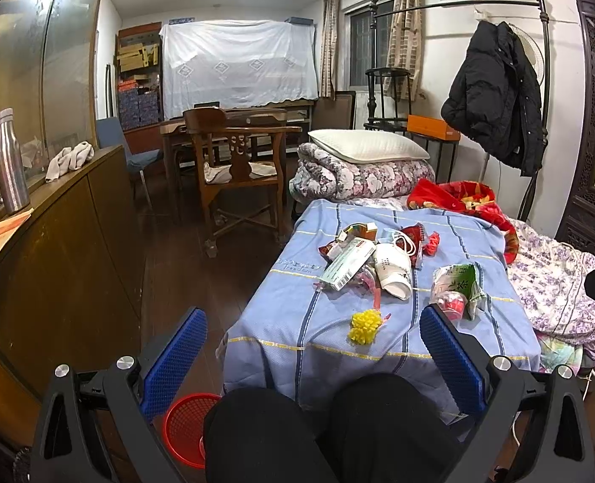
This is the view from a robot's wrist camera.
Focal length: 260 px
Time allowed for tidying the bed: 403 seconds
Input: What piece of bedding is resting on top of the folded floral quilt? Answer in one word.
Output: Pillow
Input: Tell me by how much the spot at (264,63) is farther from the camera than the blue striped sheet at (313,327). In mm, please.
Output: 2323 mm
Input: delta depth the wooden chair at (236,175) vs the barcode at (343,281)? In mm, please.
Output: 812 mm
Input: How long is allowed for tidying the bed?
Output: 403 seconds
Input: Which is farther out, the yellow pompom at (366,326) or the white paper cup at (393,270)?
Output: the white paper cup
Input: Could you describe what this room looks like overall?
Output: It is a lived-in room with a bed in front, where a small pile of packages and odds and ends lies on the sheet. Behind it are wooden furniture, a dark floor and a large white cloth draped at the far end. A black jacket hangs on the right, and a wooden cabinet runs along the left.
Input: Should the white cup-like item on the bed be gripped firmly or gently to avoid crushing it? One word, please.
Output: Gently
